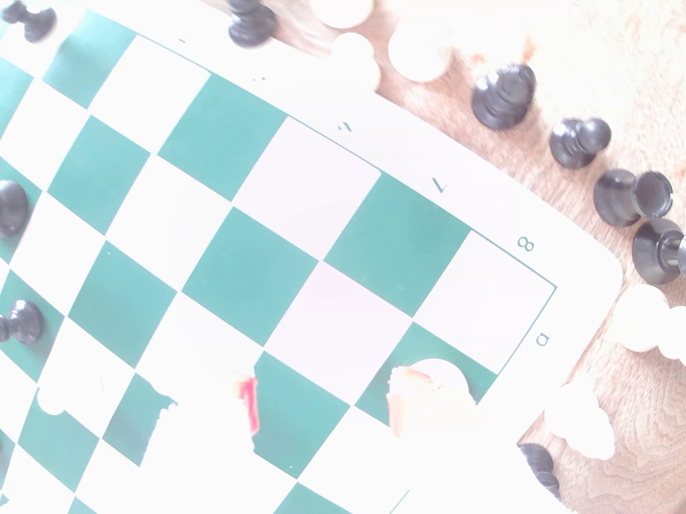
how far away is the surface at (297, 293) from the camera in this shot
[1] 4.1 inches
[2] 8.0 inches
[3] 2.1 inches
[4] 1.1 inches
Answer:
[2] 8.0 inches
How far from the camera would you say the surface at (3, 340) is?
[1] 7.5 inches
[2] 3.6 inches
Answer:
[1] 7.5 inches
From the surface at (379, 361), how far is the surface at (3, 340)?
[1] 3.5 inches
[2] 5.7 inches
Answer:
[2] 5.7 inches
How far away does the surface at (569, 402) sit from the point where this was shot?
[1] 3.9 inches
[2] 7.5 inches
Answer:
[2] 7.5 inches
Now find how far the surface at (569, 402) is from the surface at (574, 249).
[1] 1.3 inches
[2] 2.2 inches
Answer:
[2] 2.2 inches
